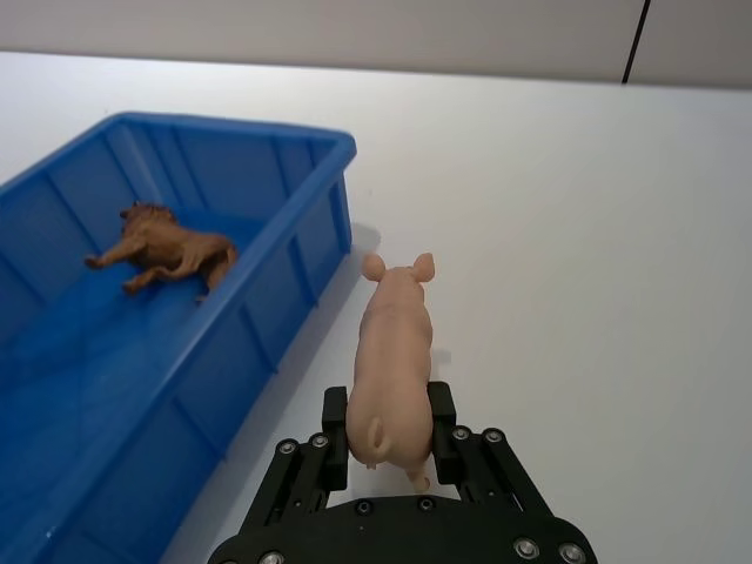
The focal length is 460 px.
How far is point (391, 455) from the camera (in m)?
0.15
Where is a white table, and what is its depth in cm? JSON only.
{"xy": [563, 213], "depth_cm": 30.6}
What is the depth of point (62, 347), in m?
0.26
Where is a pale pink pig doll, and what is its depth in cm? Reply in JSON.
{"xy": [393, 346], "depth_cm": 16.5}
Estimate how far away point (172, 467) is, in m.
0.17
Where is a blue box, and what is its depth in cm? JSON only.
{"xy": [274, 300], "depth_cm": 21.9}
